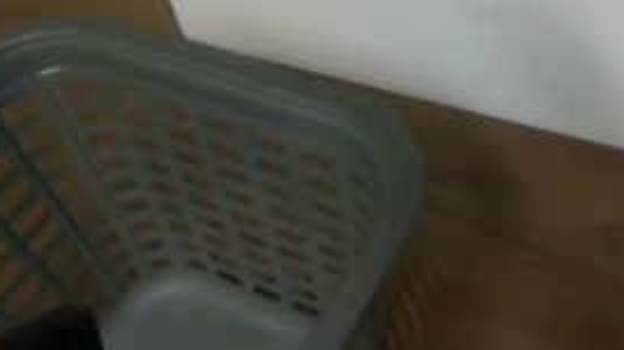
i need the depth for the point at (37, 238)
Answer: 56.3 centimeters
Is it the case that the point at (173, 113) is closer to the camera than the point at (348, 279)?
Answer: no
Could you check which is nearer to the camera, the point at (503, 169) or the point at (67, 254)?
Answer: the point at (67, 254)
